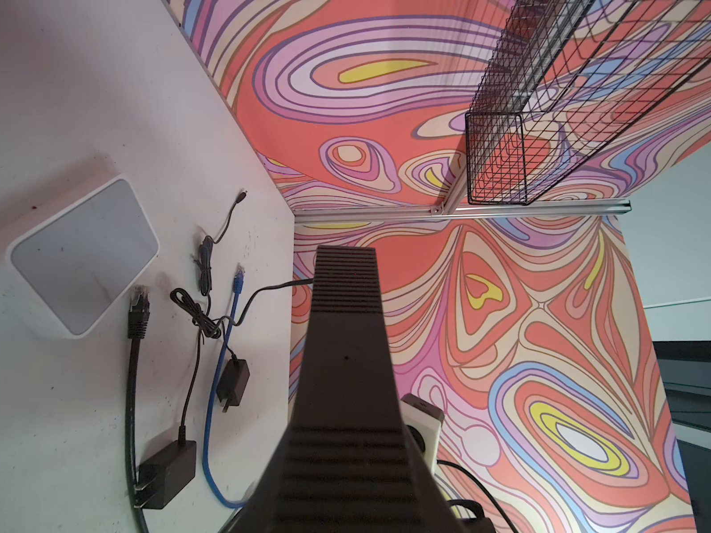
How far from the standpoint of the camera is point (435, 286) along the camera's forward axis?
33.65 inches

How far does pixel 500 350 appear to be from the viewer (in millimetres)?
807

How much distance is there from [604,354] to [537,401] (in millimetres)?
207

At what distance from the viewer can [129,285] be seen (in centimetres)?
22.7

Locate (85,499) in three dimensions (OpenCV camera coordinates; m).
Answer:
(-0.198, 0.159, 0.213)

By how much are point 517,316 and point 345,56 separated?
0.73 m

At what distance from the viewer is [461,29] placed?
40.4 cm

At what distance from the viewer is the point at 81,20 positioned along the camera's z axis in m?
0.21

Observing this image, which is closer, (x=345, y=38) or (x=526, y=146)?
(x=345, y=38)

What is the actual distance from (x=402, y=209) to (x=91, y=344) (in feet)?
2.58

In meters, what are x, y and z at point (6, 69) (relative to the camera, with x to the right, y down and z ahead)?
(-0.205, -0.108, 0.166)

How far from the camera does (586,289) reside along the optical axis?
0.83 m

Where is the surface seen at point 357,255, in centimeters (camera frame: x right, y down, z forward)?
(0.0, -0.4, 11.5)

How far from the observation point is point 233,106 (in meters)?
0.50

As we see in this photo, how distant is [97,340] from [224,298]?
0.20 meters

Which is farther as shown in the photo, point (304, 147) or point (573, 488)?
point (573, 488)

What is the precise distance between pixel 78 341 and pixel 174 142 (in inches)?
8.27

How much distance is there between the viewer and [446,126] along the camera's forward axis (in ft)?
1.93

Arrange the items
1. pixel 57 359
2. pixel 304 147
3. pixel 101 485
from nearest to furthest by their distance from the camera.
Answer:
pixel 57 359
pixel 101 485
pixel 304 147

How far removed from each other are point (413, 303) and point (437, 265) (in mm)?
124

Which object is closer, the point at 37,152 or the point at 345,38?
the point at 37,152

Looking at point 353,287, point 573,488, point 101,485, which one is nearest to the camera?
point 353,287

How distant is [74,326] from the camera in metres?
0.18
